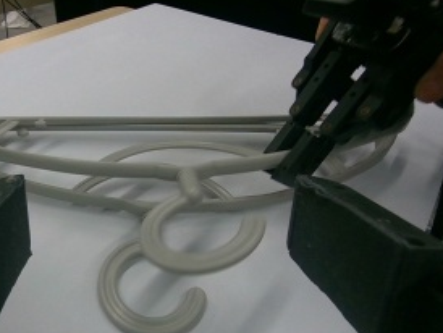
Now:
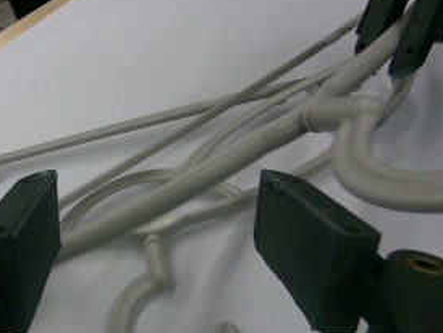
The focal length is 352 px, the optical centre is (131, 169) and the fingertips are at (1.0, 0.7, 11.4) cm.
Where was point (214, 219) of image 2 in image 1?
[206, 213]
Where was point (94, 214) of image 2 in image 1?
[104, 187]
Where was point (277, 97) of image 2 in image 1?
[270, 126]
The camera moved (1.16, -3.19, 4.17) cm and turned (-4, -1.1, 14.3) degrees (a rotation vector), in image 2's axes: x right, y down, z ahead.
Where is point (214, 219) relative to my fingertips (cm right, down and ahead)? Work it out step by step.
Same point in image 1: (206, 213)
Lens distortion: small
Corrected for the turn = (206, 213) rotated by (4, 1.1, -14.3) degrees = (218, 168)
Shift in y = 168 - 219 = -51 px
Pixels from centre = 168 - 169 = -1 px
Depth = (focal length * move down - pixels from centre * move ahead) / shift = (352 * (-3.19) - (-1) * 4.17) / (-51) = (-1122.88 - (-4.17)) / (-51) = -1118.71 / (-51) = 21.9 cm
Right of the camera = (x - centre x) * depth / focal length = (214 - 131) * 21.9 / 352 = 5.2 cm
Down from the camera = (y - centre y) * depth / focal length = (219 - 169) * 21.9 / 352 = 3.1 cm
From the fingertips = (right, down, depth) - fingertips = (5.2, 3.1, 21.9) - (1.0, 0.7, 11.4) = (4.2, 2.4, 10.5) cm
Is that point where the fingertips would close? no
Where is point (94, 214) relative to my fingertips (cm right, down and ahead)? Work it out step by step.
Same point in image 1: (104, 187)
Lens distortion: small
Corrected for the turn = (104, 187) rotated by (4, 1.1, -14.3) degrees = (113, 168)
Shift in y = 168 - 214 = -46 px
Pixels from centre = 168 - 169 = -1 px
Depth = (focal length * move down - pixels from centre * move ahead) / shift = (352 * (-3.19) - (-1) * 4.17) / (-46) = (-1122.88 - (-4.17)) / (-46) = -1118.71 / (-46) = 24.3 cm
Right of the camera = (x - centre x) * depth / focal length = (94 - 131) * 24.3 / 352 = -2.6 cm
Down from the camera = (y - centre y) * depth / focal length = (214 - 169) * 24.3 / 352 = 3.1 cm
From the fingertips = (right, down, depth) - fingertips = (-2.6, 3.1, 24.3) - (1.0, 0.7, 11.4) = (-3.6, 2.4, 12.9) cm
Is that point where the fingertips would close? no
